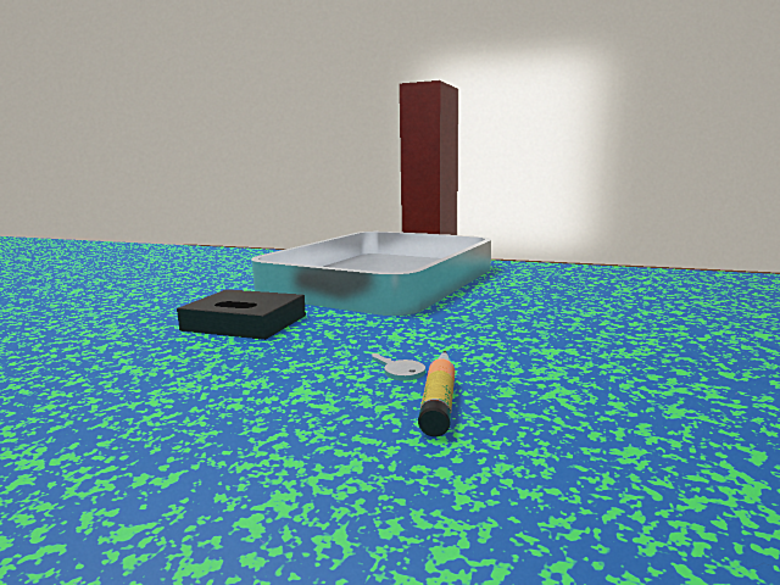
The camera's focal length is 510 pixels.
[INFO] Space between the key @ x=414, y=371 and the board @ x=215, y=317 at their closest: 0.087 meters
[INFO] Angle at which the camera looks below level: 14 degrees
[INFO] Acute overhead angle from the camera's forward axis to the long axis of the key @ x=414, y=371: 37 degrees
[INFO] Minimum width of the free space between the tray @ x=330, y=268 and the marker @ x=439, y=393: 0.104 meters
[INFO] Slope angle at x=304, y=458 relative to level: 0 degrees
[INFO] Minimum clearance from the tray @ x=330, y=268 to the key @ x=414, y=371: 0.090 meters
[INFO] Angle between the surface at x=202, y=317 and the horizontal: 89 degrees
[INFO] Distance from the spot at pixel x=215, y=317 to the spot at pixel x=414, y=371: 0.164 meters
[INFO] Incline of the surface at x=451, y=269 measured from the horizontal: 90 degrees
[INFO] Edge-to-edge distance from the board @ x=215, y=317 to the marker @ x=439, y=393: 0.131 meters
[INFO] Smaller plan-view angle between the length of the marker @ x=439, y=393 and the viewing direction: 9 degrees
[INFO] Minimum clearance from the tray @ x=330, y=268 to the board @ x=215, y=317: 0.028 meters
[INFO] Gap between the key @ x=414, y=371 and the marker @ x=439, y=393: 0.006 meters
